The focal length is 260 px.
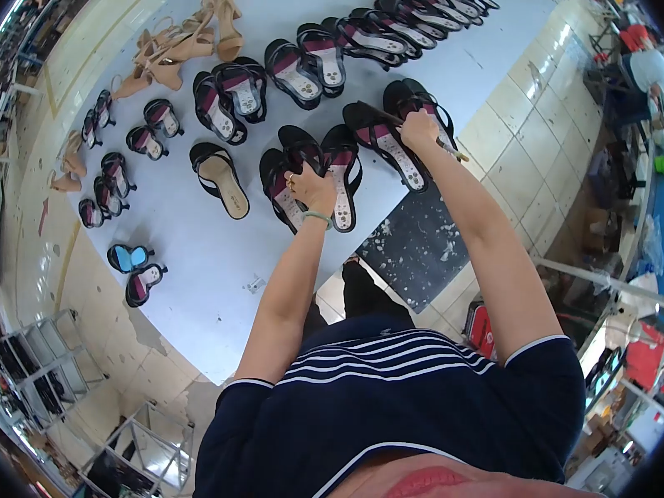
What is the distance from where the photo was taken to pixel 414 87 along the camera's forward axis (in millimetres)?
544

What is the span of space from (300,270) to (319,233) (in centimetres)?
7.6

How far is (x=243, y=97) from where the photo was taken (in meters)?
0.461

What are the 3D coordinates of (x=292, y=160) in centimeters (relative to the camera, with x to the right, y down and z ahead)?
(-8.8, -19.7, 54.2)

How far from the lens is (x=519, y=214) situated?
50.87 inches

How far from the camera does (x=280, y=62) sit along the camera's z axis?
49.5cm

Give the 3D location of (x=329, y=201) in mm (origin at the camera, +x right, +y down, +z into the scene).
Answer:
(-5, -87, 465)

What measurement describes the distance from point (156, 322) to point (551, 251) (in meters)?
2.197

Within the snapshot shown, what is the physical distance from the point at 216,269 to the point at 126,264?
1.106ft

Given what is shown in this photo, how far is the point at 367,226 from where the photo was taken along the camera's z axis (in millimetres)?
615

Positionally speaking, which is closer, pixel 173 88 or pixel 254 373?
pixel 254 373

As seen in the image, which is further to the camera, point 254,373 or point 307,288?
point 307,288

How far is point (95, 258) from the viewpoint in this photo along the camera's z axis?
4.731 ft

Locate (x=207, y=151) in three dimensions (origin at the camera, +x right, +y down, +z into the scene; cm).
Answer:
(-32.1, -25.0, 56.7)

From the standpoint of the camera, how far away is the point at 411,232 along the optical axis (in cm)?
67.6

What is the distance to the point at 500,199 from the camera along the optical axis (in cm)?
128.9

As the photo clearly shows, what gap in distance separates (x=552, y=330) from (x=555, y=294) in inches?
57.82

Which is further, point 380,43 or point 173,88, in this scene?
point 173,88

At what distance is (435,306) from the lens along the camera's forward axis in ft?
4.532

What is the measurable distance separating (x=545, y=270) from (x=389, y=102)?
1.715 metres

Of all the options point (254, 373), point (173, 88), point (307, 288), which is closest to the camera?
point (254, 373)

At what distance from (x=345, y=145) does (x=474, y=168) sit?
109.8cm

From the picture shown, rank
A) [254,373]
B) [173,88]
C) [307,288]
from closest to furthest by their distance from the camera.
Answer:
[254,373], [307,288], [173,88]
